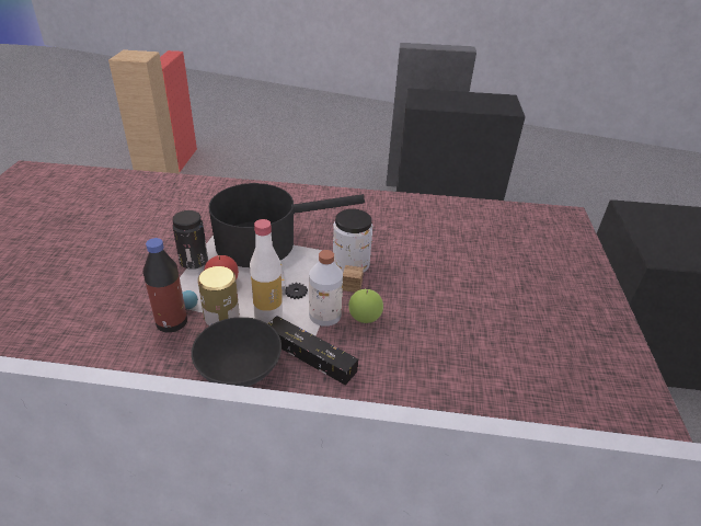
- is the pot at (257,206) behind the bowl at (237,351) depth-wise
Yes or no?
- Yes.
- Is pixel (365,458) nearer than 9.1 in to the camera or not? Yes or no?
- No.
- Find the distance between the bottle at (163,288) and the pot at (257,206).
- 17.0 in.
- Measure how far the bowl at (237,351) and the jar at (190,239) are from each other.
- 11.7 in.
- is the bottle at (163,288) behind the jar at (190,239) depth-wise
Yes or no?
- No.
- How far away does pixel (699,402) sit from the point where this was shot?
- 84.5 in.
